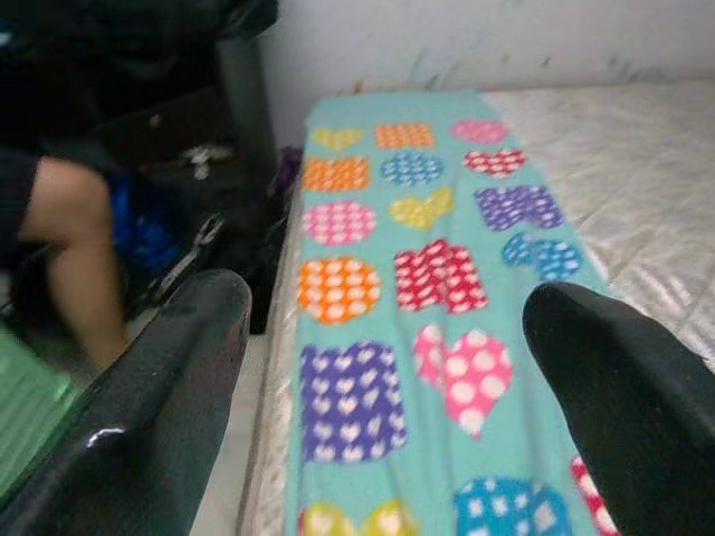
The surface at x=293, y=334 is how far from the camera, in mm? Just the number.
599

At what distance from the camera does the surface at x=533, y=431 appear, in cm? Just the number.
46.3

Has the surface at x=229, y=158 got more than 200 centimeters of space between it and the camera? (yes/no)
no

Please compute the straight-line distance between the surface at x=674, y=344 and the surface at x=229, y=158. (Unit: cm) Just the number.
106.3

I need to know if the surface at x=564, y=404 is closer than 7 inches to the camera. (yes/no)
yes

